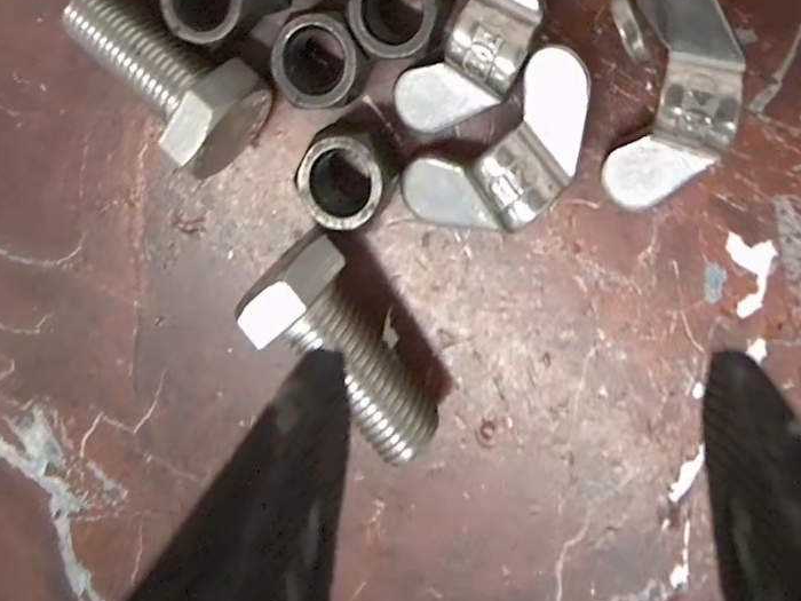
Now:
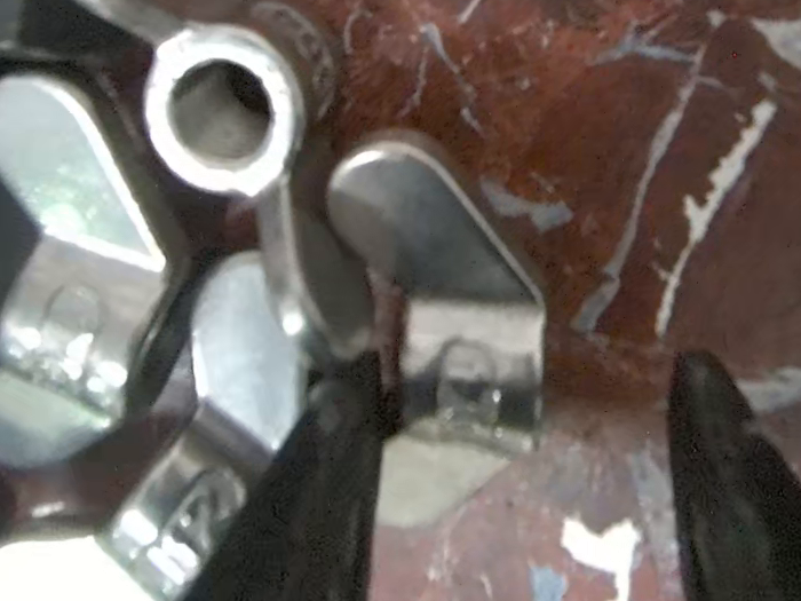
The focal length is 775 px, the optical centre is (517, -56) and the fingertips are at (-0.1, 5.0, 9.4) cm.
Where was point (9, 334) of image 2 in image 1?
[454, 38]
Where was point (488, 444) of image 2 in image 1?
[702, 140]
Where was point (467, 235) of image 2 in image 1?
[709, 13]
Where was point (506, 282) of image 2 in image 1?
[725, 46]
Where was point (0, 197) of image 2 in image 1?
out of view
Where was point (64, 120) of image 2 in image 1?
out of view
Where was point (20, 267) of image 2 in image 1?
[462, 6]
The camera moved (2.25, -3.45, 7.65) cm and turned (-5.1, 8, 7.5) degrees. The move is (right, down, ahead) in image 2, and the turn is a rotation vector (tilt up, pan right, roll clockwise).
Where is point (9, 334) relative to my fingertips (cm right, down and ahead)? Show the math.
In image 1: (454, 38)
Lens distortion: small
Corrected for the turn = (454, 38) rotated by (5.1, -8, -7.5) degrees = (353, -16)
Disparity in y = -16 - 334 = -350 px
Pixels from centre = -16 - (-56) = 40 px
Depth = (focal length × move down - pixels from centre × move ahead) / disparity = (775 × (-3.45) - 40 × 7.65) / (-350) = (-2673.75 - 306) / (-350) = -2979.75 / (-350) = 8.5 cm
Right of the camera ≈ -5.6 cm
Down from the camera ≈ 4.0 cm
Offset = (right, down, depth) - fingertips = (-5.6, 4.0, 8.5) - (-0.1, 5.0, 9.4) = (-5.5, -1.0, -0.9) cm
Would the fingertips close on that exact spot? no
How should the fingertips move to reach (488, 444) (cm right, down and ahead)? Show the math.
In image 1: (702, 140)
Lens distortion: small
Corrected for the turn = (702, 140) rotated by (5.1, -8, -7.5) degrees = (607, 47)
Disparity in y = 47 - 444 = -397 px
Pixels from centre = 47 - (-56) = 103 px
Depth = (focal length × move down - pixels from centre × move ahead) / disparity = (775 × (-3.45) - 103 × 7.65) / (-397) = (-2673.75 - 787.95) / (-397) = -3461.7 / (-397) = 8.7 cm
Right of the camera ≈ -0.3 cm
Down from the camera ≈ 5.3 cm
Offset = (right, down, depth) - fingertips = (-0.3, 5.3, 8.7) - (-0.1, 5.0, 9.4) = (-0.2, 0.3, -0.7) cm
Would the fingertips close on that exact spot? yes
